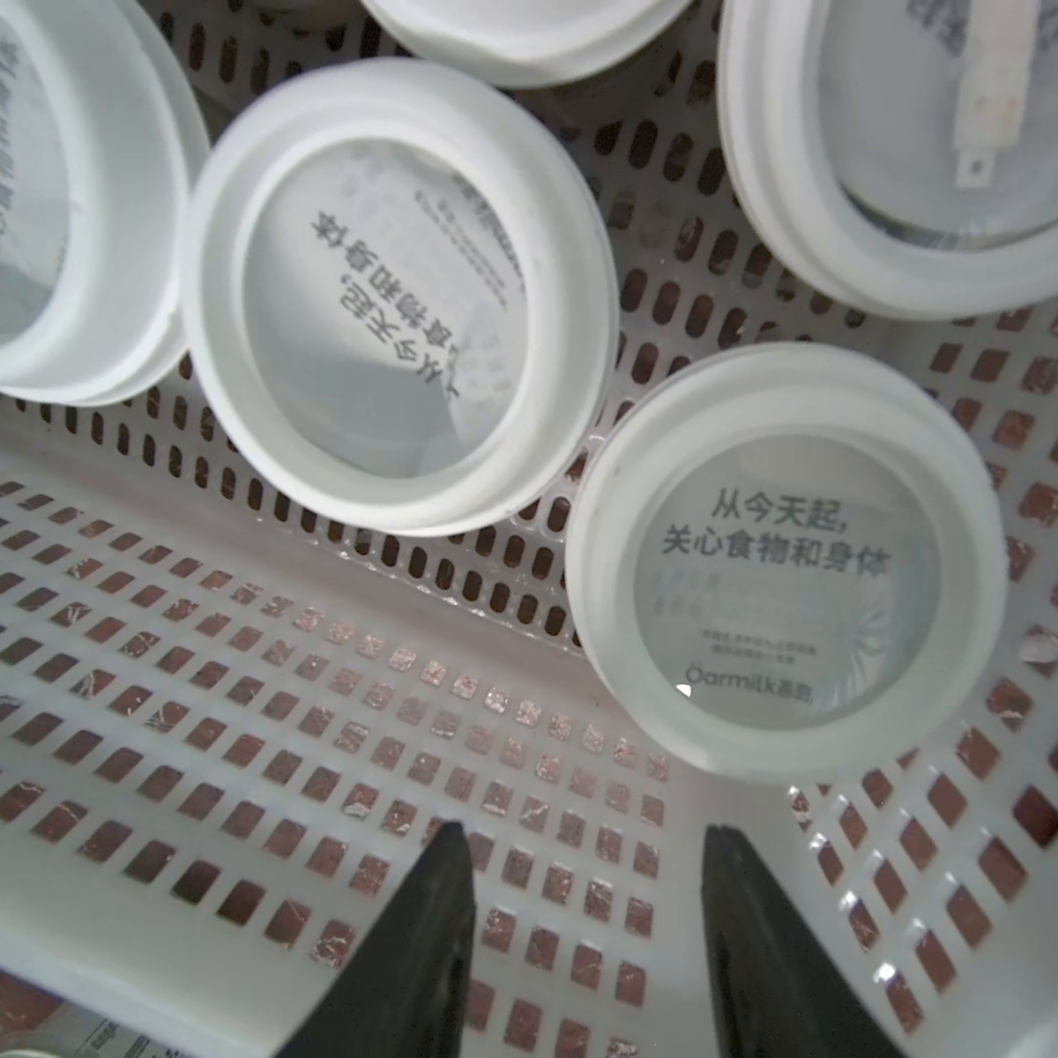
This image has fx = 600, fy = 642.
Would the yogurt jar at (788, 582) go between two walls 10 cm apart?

yes

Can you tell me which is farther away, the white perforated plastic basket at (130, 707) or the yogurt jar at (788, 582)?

The more distant is the white perforated plastic basket.

